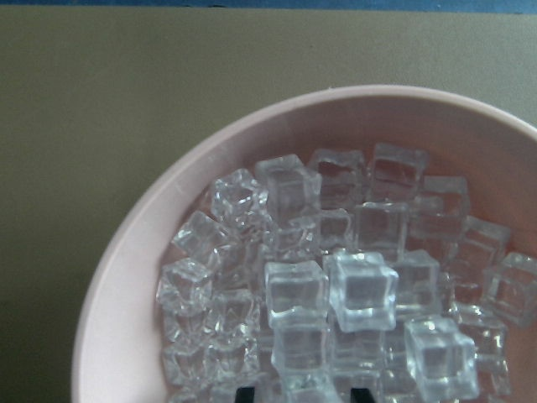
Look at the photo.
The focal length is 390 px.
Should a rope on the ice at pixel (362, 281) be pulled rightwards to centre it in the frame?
no
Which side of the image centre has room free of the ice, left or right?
left
